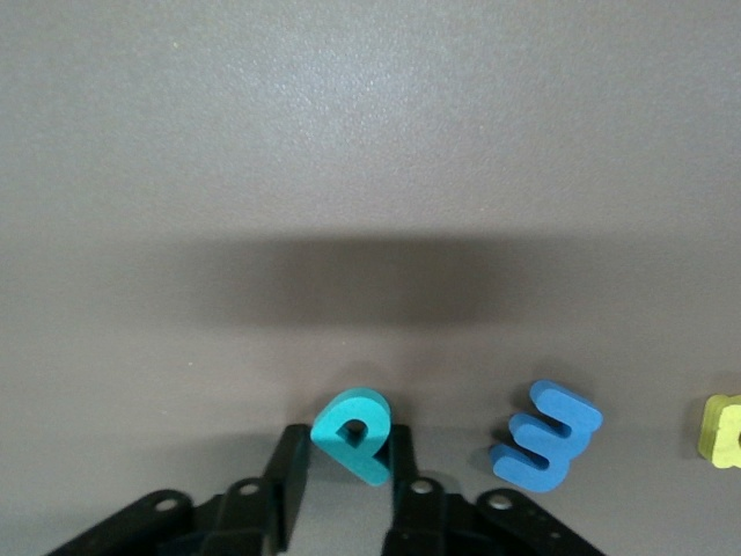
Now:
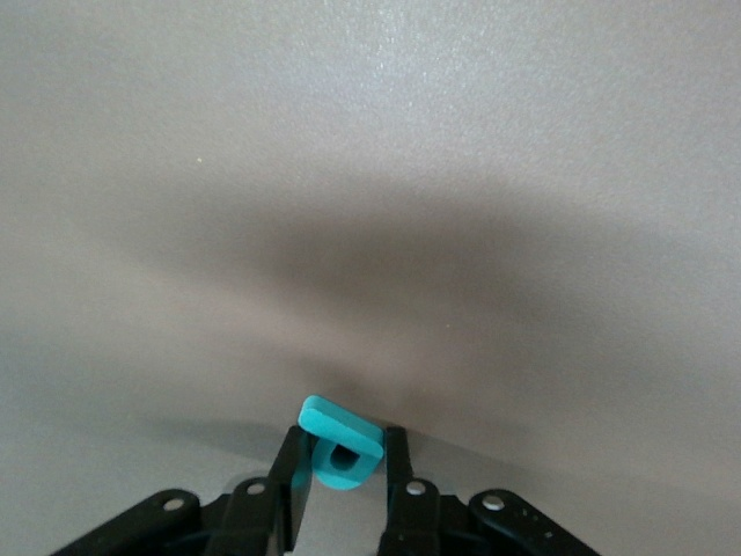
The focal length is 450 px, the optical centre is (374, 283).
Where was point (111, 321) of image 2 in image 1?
[138, 256]
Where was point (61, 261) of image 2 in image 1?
[69, 208]
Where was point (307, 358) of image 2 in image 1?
[350, 218]
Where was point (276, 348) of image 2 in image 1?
[315, 219]
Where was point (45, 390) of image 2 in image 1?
[94, 364]
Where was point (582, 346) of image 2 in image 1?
[626, 95]
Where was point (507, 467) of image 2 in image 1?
[598, 264]
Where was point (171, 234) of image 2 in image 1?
[171, 134]
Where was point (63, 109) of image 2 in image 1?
[21, 39]
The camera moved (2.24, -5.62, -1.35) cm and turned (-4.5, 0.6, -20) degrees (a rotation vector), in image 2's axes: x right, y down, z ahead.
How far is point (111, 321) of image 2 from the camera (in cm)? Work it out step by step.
Same point in image 1: (138, 256)
Lens distortion: small
With the camera's turn undone = (138, 256) rotated by (4.5, -0.6, 20) degrees = (159, 139)
Shift in y = 139 − 321 = -182 px
Pixels from centre = 139 − 283 = -144 px
Depth = (focal length × move down − pixels from centre × move ahead) / shift = (450 × (-5.62) − (-144) × (-1.35)) / (-182) = (-2529 − 194.4) / (-182) = -2723.4 / (-182) = 15.0 cm
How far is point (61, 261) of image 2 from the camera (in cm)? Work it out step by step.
Same point in image 1: (69, 208)
Lens distortion: small
With the camera's turn undone = (69, 208) rotated by (4.5, -0.6, 20) degrees = (106, 66)
Shift in y = 66 − 261 = -195 px
Pixels from centre = 66 − 283 = -217 px
Depth = (focal length × move down − pixels from centre × move ahead) / shift = (450 × (-5.62) − (-217) × (-1.35)) / (-195) = (-2529 − 292.95) / (-195) = -2821.95 / (-195) = 14.5 cm
